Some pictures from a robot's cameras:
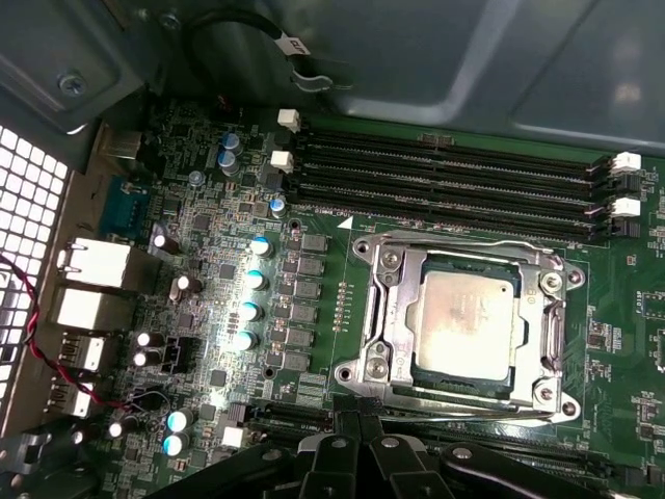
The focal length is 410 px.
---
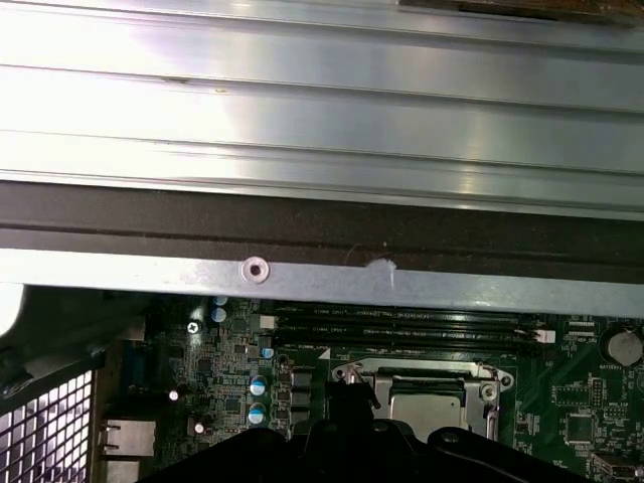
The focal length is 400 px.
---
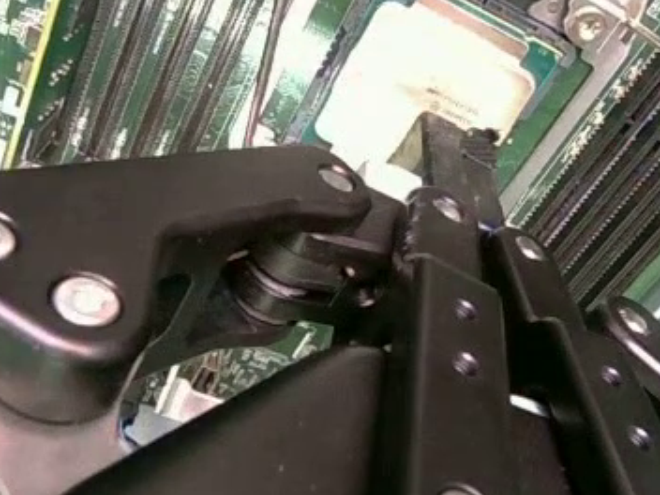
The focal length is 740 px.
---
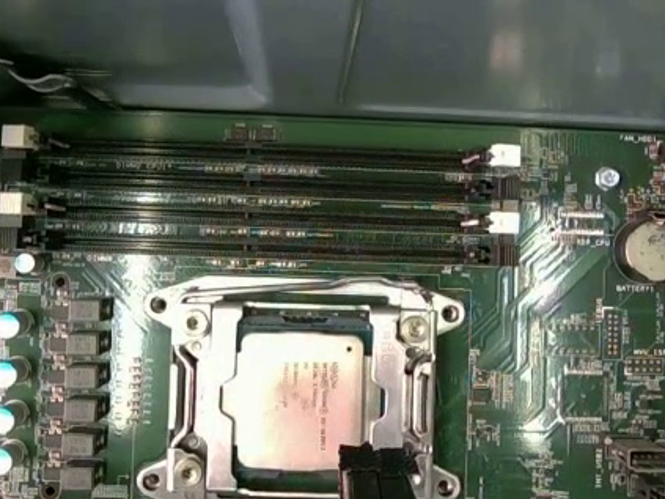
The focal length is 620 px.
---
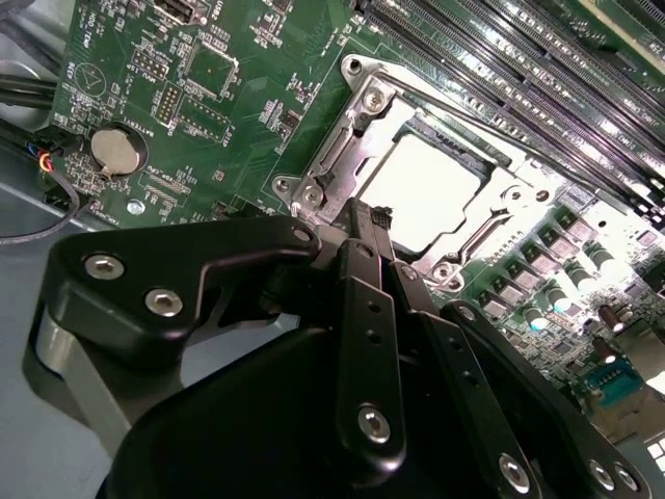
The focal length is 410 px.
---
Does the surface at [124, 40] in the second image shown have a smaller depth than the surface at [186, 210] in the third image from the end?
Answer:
no
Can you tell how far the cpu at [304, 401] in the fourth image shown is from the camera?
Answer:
19.4 cm
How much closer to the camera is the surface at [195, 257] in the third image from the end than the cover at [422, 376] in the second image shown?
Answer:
12.6 cm
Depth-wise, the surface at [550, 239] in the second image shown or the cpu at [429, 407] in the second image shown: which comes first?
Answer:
the surface at [550, 239] in the second image shown
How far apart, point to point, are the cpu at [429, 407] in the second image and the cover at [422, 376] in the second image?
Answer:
1.6 cm
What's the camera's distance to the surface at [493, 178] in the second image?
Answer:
25.8 cm
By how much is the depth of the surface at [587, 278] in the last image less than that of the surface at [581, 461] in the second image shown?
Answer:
4.3 cm
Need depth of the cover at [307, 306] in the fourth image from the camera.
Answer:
19.6 cm
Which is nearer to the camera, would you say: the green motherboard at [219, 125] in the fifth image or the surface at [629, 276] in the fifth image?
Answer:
the green motherboard at [219, 125] in the fifth image
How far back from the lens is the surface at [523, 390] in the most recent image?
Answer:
9.6 cm
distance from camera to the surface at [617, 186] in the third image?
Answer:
19.0 cm
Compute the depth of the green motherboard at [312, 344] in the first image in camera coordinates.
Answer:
17.7 cm
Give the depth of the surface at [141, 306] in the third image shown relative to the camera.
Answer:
7.4 cm
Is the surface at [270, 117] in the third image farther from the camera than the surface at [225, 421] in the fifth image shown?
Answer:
yes
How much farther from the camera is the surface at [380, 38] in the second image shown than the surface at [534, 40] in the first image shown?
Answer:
11.4 cm
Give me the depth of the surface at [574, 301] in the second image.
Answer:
7.5 cm
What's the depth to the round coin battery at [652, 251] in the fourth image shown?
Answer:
20.1 cm
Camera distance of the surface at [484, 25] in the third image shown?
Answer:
16.3 cm
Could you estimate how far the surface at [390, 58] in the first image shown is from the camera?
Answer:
16.2 cm
